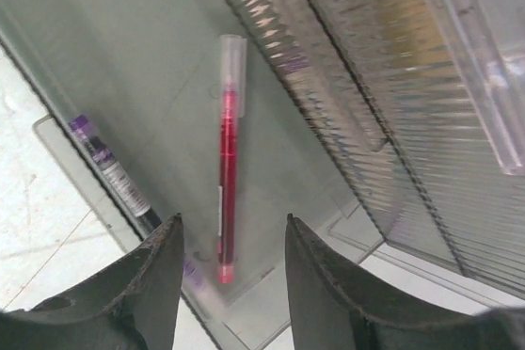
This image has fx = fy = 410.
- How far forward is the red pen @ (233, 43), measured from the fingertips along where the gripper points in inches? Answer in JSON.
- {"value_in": 4.6}
